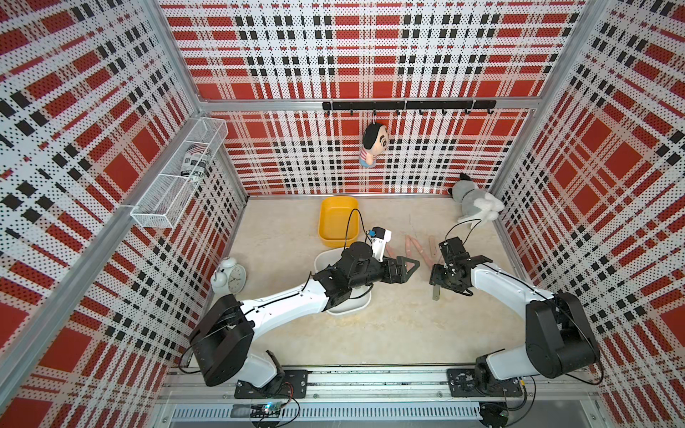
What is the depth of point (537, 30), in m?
0.766
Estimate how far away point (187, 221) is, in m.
0.871
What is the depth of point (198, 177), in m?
0.742
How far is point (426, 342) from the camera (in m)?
0.830
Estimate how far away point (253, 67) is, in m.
0.835
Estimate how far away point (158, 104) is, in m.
0.753
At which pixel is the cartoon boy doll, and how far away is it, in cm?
(375, 136), 92.0 cm
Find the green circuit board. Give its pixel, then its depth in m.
(270, 409), 0.707 m
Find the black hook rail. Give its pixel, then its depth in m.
(419, 105), 0.908 m
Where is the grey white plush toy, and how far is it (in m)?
(479, 207), 1.044 m
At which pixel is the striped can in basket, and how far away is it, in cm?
(197, 158), 76.2 cm
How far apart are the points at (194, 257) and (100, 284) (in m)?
0.333
